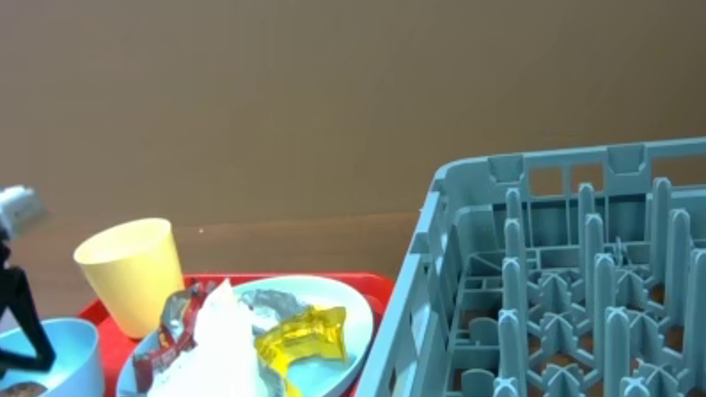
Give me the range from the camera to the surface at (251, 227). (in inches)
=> Approx. 27.8 inches
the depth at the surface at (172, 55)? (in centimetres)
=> Approx. 66.3 centimetres
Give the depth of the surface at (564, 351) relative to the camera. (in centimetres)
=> Approx. 35.5 centimetres
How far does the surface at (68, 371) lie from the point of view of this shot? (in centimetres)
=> Approx. 42.6 centimetres
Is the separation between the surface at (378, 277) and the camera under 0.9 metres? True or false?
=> True
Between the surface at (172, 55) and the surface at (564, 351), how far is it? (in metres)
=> Approx. 0.519 metres
